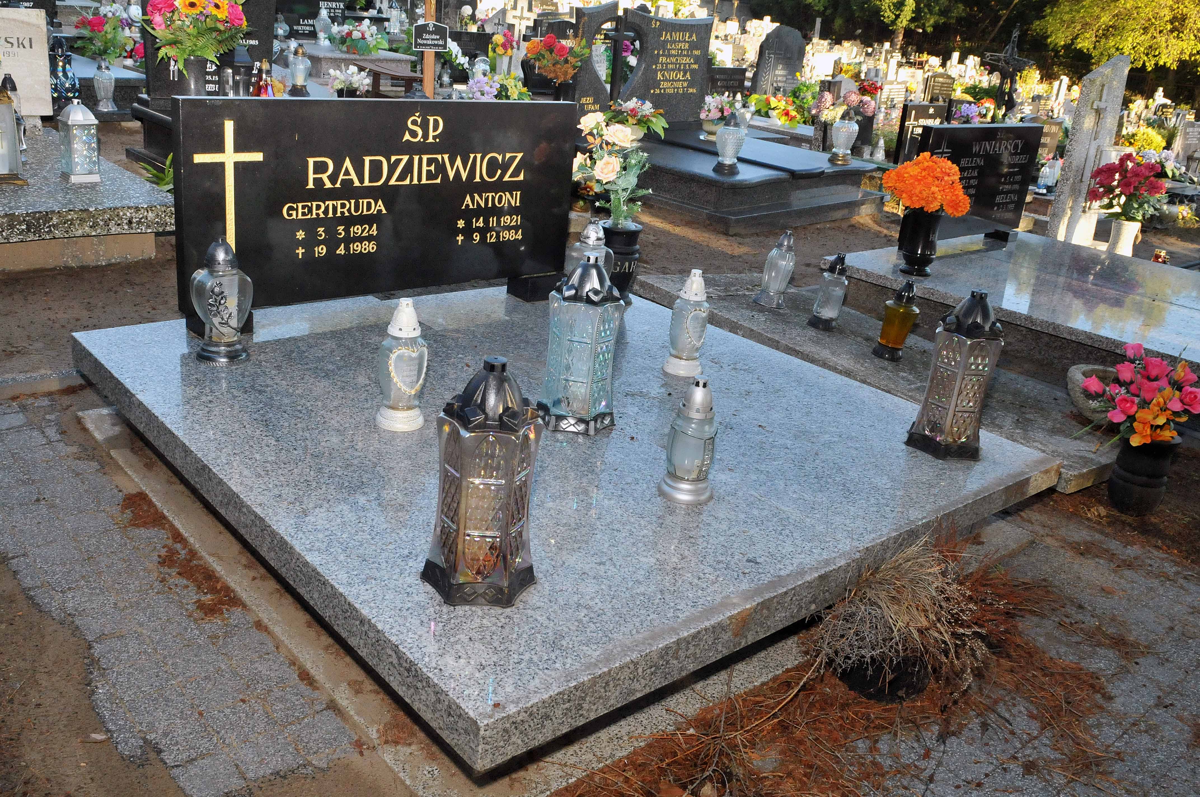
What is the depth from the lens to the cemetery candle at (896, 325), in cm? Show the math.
Opposite edges: (911, 279), (889, 360)
Physical span across the line of sight ≈ 26.0 cm
Span in pixels = √((911 - 889)² + (360 - 279)²) = 84 px
Focal length ≈ 830 px
Depth = focal length × physical span / span in pixels = 830 × 26.0 / 84 = 256.9 cm
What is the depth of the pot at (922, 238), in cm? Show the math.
Opposite edges: (921, 208), (910, 275)
Physical span across the line of sight ≈ 23.3 cm
Span in pixels = √((921 - 910)² + (275 - 208)²) = 68 px
Depth = focal length × physical span / span in pixels = 830 × 23.3 / 68 = 284.4 cm
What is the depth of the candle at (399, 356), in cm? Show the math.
Opposite edges: (406, 297), (399, 431)
Physical span across the line of sight ≈ 31.1 cm
Span in pixels = √((406 - 399)² + (431 - 297)²) = 134 px
Depth = focal length × physical span / span in pixels = 830 × 31.1 / 134 = 192.6 cm
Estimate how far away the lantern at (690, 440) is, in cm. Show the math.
Opposite edges: (695, 377), (688, 504)
Physical span across the line of sight ≈ 25.7 cm
Span in pixels = √((695 - 688)² + (504 - 377)²) = 127 px
Depth = focal length × physical span / span in pixels = 830 × 25.7 / 127 = 168.0 cm
